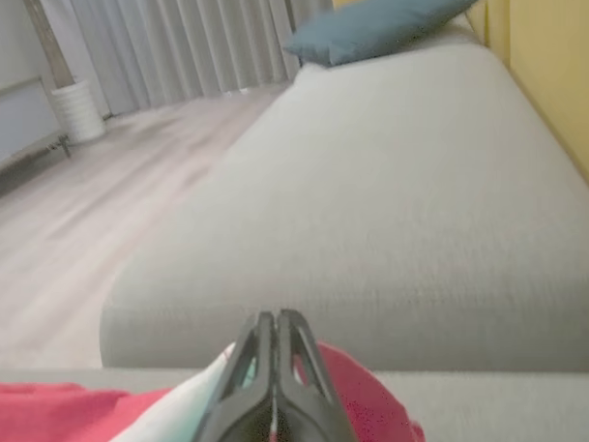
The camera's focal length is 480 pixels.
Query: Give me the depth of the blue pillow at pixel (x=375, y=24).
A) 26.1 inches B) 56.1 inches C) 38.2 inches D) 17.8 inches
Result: B
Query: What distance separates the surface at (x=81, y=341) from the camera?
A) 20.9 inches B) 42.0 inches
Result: B
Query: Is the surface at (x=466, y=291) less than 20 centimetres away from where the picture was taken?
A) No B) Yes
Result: A
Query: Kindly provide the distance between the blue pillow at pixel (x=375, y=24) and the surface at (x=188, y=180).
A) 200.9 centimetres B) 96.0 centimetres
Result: B
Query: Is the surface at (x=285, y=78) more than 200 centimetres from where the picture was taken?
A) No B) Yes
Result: B
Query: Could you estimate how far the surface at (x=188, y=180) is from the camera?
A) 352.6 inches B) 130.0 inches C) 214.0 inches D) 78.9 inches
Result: D
